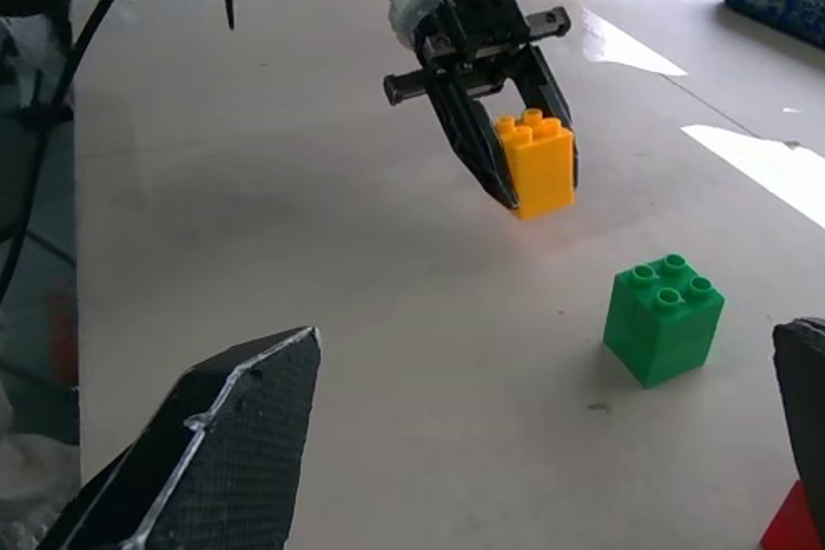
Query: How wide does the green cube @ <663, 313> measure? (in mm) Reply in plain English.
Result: The width of the green cube @ <663, 313> is 47 mm.
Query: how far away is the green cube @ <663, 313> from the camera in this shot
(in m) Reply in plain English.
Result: The z-distance from the camera to the green cube @ <663, 313> is 0.246 m.
